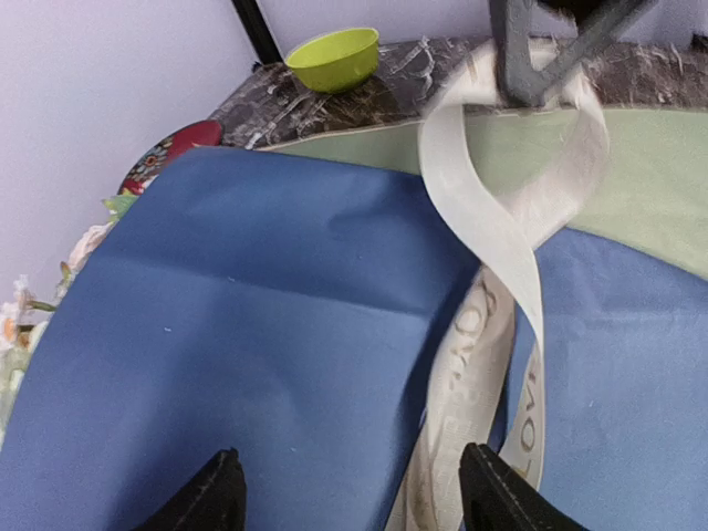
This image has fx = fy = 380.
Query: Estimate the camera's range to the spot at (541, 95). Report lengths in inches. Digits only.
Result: 4.4
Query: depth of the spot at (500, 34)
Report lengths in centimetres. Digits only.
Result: 11.0
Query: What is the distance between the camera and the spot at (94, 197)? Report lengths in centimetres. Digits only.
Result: 40.2
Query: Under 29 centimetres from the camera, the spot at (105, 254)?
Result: yes
